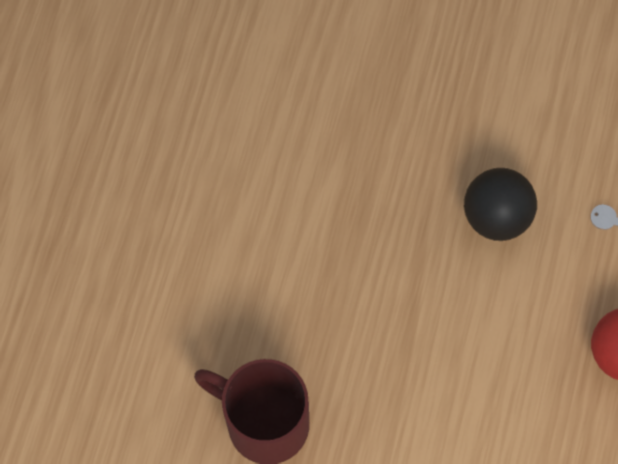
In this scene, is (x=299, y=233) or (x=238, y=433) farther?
(x=299, y=233)

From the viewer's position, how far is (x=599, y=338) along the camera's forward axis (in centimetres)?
155.3

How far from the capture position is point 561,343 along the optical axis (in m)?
1.603

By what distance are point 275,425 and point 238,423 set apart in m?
0.036

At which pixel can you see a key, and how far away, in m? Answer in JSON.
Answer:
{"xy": [603, 217], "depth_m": 1.640}

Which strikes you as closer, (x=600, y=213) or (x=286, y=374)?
(x=286, y=374)

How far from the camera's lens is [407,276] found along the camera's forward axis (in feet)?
5.335

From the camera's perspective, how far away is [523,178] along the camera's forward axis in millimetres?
1597

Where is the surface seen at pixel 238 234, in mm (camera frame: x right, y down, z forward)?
(-70, 2, 1642)

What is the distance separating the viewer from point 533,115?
1680 mm

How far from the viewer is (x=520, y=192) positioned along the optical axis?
158.2cm

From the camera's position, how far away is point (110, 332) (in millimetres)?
1611

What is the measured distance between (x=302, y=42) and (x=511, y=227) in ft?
0.990

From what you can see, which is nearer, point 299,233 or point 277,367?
point 277,367

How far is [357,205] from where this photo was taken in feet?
5.416

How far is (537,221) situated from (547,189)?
0.116 feet

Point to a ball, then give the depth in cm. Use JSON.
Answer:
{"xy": [500, 204], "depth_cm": 157.7}

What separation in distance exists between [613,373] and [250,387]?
0.340 m

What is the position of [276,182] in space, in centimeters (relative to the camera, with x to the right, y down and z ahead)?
(-3.2, -4.9, 166.0)
